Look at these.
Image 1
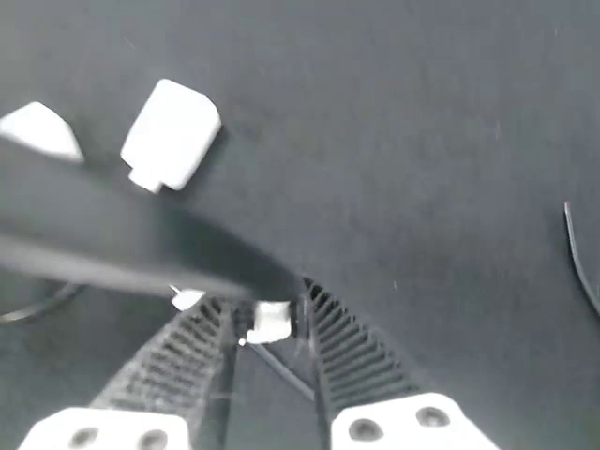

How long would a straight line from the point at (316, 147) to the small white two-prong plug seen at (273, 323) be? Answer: 144 mm.
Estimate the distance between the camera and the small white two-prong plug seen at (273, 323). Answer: 125 mm.
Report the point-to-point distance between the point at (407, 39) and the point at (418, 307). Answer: 162 mm.
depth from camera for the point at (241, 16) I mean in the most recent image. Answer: 259 mm.
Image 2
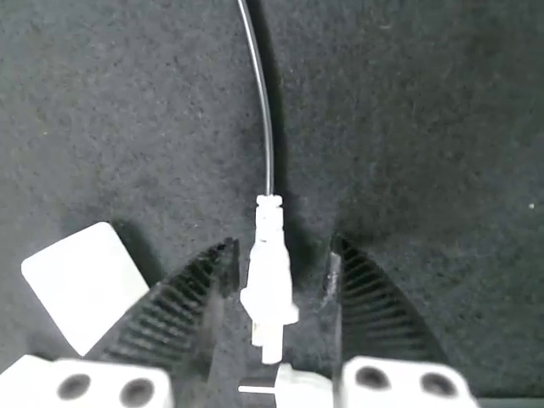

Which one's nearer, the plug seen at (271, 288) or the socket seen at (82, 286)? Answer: The plug.
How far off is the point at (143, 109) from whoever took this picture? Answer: 145 mm.
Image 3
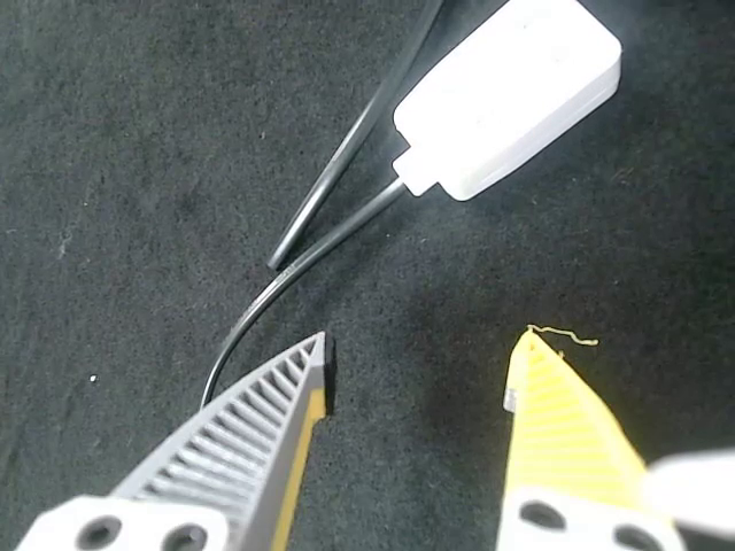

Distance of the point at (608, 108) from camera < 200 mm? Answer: Yes.
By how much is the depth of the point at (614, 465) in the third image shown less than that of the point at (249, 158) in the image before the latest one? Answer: 54 mm.
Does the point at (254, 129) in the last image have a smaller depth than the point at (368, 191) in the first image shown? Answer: Yes.
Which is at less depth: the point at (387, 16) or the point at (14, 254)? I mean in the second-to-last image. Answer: The point at (387, 16).
